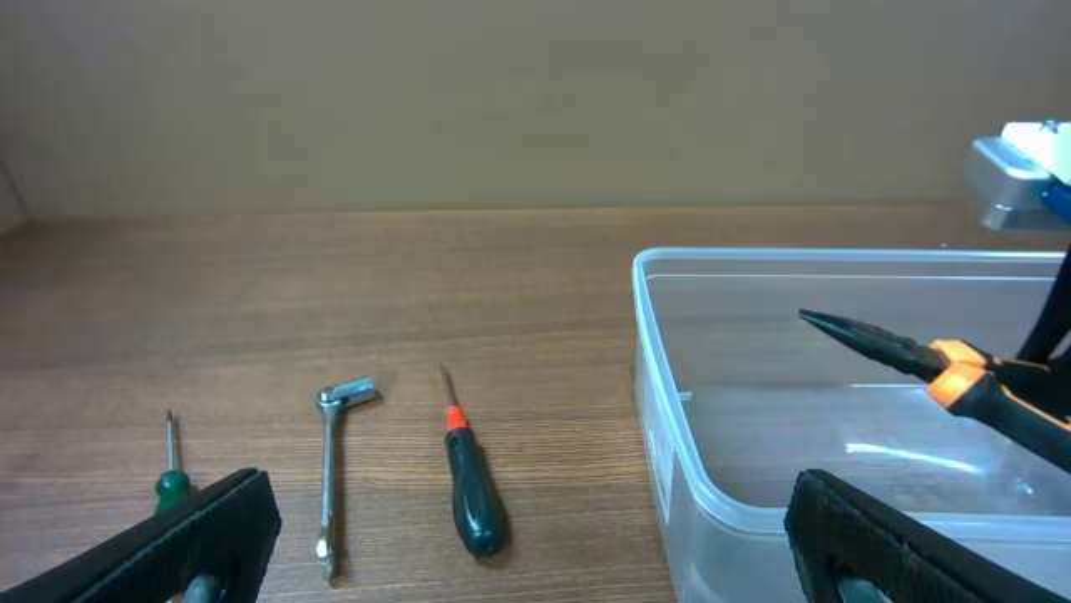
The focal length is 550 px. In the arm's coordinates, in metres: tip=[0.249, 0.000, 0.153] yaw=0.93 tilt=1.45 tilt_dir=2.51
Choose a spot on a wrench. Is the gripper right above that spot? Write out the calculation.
Wrench: pixel (347, 394)
Going straight down, the gripper lands: below the picture
Gap right in the picture ≈ -0.122 m
Gap up in the picture ≈ 0.199 m
Picture right, in the arm's axes = (cos(yaw), sin(yaw)) = (cos(0.93), sin(0.93)) = (0.598, 0.802)
Picture up, in the arm's axes = (-sin(yaw), cos(yaw)) = (-0.802, 0.598)
Move = gap right × picture right + gap up × picture up = -0.122 × (0.598, 0.802) + 0.199 × (-0.802, 0.598) = (-0.233, 0.021) m
New position = tip + move = (0.249, 0.000) + (-0.233, 0.021) = (0.016, 0.021) m
Length of the move = √((-0.233)² + 0.021²) = 0.234 m
Lined up (within 0.02 m)? 0.234 ≥ 0.02, so no
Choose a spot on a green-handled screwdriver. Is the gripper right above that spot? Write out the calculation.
Green-handled screwdriver: pixel (173, 484)
Going straight down, the gripper lands: below the picture
Gap right in the picture ≈ -0.191 m
Gap up in the picture ≈ 0.123 m
Picture right, in the arm's axes = (cos(yaw), sin(yaw)) = (cos(0.93), sin(0.93)) = (0.598, 0.802)
Picture up, in the arm's axes = (-sin(yaw), cos(yaw)) = (-0.802, 0.598)
Move = gap right × picture right + gap up × picture up = -0.191 × (0.598, 0.802) + 0.123 × (-0.802, 0.598) = (-0.213, -0.080) m
New position = tip + move = (0.249, 0.000) + (-0.213, -0.080) = (0.036, -0.080) m
Length of the move = √((-0.213)² + (-0.080)²) = 0.228 m
Lined up (within 0.02 m)? 0.228 ≥ 0.02, so no
